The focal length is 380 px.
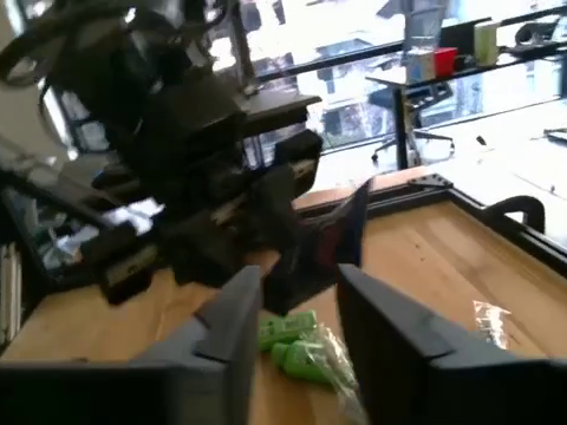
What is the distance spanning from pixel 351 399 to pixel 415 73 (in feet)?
7.197

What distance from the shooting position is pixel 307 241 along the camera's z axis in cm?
19.9

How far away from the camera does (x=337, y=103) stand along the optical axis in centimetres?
356.9

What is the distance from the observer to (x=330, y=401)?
1.171 feet

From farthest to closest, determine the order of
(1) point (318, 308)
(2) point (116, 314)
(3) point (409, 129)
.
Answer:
(3) point (409, 129), (2) point (116, 314), (1) point (318, 308)

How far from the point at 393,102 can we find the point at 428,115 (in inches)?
49.31

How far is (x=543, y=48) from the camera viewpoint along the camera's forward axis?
220.2cm

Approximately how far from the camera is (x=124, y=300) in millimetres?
236

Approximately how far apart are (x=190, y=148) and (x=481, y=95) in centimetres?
388.8

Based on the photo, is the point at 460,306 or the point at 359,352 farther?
the point at 460,306

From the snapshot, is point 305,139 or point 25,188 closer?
point 305,139

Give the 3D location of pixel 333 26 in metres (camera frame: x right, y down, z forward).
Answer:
(0.434, -1.625, 3.336)

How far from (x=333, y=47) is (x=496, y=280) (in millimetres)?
3320

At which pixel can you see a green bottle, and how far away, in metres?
[289,337], 0.416 metres

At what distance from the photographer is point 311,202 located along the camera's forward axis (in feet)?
2.469

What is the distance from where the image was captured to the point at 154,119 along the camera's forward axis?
0.223 m

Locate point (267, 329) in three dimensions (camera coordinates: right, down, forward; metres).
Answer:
(-0.018, 0.131, 0.427)

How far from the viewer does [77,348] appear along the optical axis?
0.494 meters
